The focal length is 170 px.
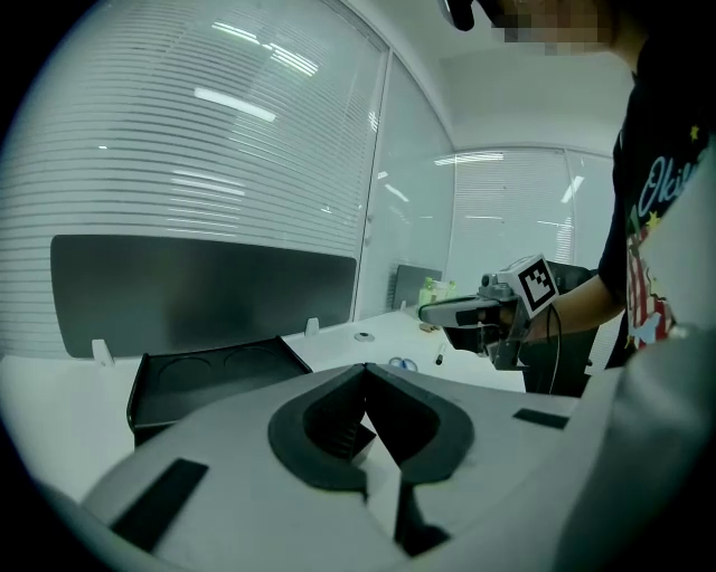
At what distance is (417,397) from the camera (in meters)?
0.064

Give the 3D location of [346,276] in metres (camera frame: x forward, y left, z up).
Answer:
(0.566, 0.052, 0.021)

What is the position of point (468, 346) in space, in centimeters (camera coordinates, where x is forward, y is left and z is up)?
(23.5, -17.0, -10.3)

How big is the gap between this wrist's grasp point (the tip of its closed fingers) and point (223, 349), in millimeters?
281

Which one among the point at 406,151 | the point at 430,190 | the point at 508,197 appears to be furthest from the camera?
the point at 508,197

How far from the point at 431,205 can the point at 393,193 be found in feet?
1.681

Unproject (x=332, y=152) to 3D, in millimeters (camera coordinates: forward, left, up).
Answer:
(469, 95, 427)

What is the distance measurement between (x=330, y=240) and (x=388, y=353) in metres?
0.391

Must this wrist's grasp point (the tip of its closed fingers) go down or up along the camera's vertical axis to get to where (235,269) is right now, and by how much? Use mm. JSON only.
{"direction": "up", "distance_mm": 81}

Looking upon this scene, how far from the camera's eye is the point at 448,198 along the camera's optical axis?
4.483ft

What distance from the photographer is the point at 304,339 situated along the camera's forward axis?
46.6 centimetres

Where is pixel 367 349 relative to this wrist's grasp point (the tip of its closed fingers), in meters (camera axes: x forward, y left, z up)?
(0.360, -0.009, -0.140)

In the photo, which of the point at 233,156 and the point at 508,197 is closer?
the point at 233,156

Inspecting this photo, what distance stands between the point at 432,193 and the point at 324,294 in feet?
3.573

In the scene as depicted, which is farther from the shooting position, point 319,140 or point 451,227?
point 451,227

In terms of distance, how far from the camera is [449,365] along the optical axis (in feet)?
1.335

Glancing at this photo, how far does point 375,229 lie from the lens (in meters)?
0.687

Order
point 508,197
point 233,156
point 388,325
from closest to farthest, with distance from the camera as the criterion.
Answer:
point 233,156, point 388,325, point 508,197

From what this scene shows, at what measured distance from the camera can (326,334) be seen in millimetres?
521

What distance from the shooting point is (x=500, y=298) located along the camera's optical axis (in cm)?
17.6

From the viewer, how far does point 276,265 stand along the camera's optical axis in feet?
1.258

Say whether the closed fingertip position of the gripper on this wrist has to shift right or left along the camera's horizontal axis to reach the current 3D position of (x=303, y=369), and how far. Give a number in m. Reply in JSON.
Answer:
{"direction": "left", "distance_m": 0.097}

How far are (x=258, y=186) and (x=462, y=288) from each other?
171.4cm

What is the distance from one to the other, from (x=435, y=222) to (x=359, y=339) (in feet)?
3.595

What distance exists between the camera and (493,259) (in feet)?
4.281

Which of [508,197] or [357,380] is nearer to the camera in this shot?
[357,380]

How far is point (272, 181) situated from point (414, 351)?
61.8 cm
